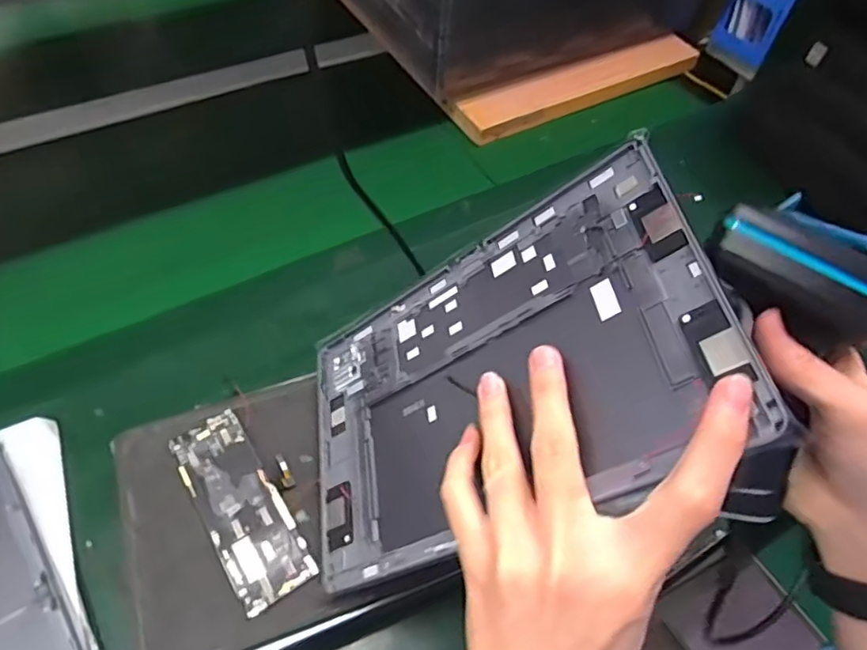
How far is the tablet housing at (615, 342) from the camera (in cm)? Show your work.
Endpoints: (321, 505), (801, 424)
Actual size ≈ 26.4 cm
Size in pixels = √((801 - 321)² + (505 - 424)²) = 487 px
Focal length ≈ 590 px
Depth = focal length · actual size / size in pixels = 590 · 26.4 / 487 = 32.0 cm
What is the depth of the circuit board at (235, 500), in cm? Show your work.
Endpoints: (208, 417), (291, 592)
Actual size ≈ 12.0 cm
Size in pixels = √((291 - 208)² + (592 - 417)²) = 194 px
Depth = focal length · actual size / size in pixels = 590 · 12.0 / 194 = 36.5 cm
